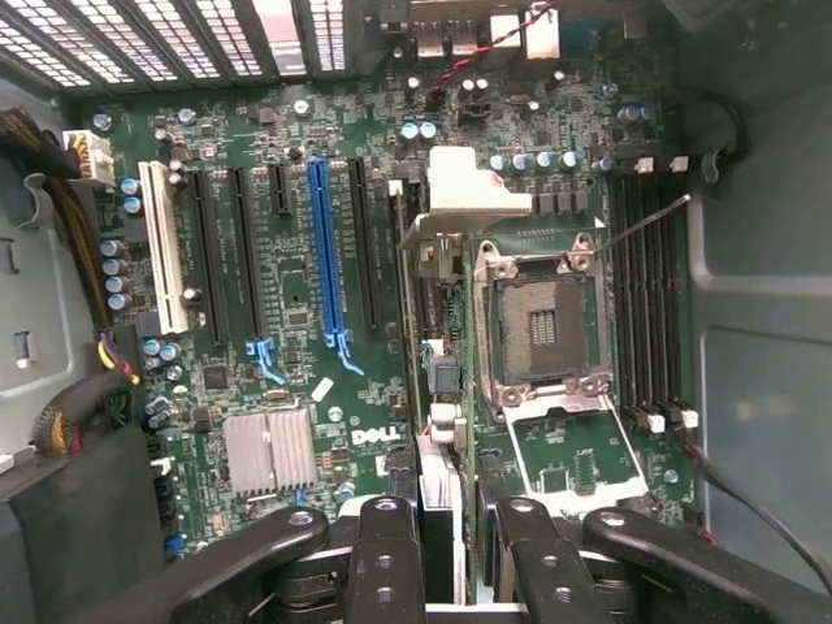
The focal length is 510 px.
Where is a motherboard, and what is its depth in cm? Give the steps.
Pixel: (319, 330)
Edge pixels: (113, 308), (685, 271)
Apparent size = √((685 - 113)² + (308 - 271)²) = 573 px
True size ≈ 31.5 cm
Depth = focal length × true size / apparent size = 510 × 31.5 / 573 = 28.0 cm
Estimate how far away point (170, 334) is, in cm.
26.7
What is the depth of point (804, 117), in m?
0.219
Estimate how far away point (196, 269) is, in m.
0.268
